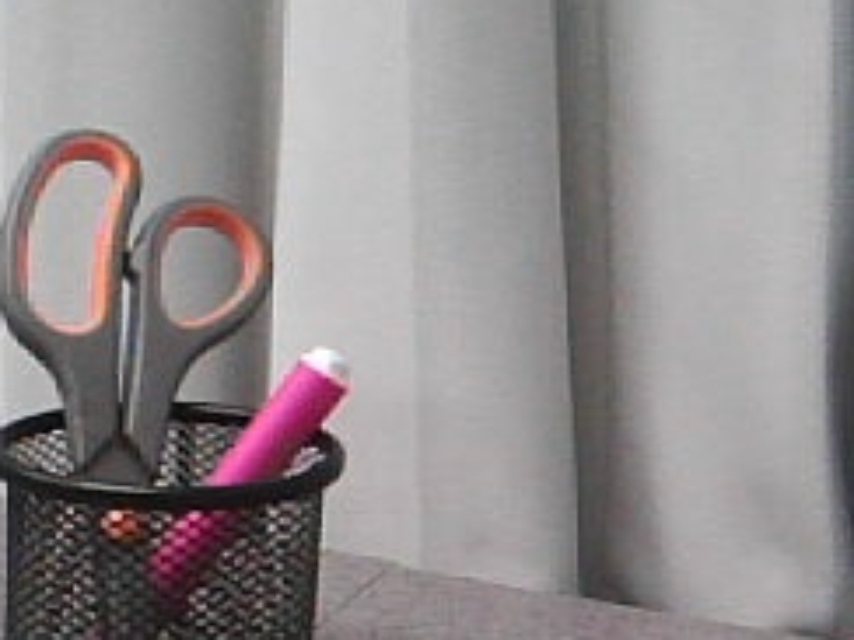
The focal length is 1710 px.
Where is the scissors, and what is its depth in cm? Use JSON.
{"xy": [120, 358], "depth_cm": 49.1}
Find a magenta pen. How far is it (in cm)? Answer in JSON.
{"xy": [316, 382], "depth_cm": 46.5}
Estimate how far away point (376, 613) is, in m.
0.617
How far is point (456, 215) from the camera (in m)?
0.642
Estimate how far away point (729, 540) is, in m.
0.680
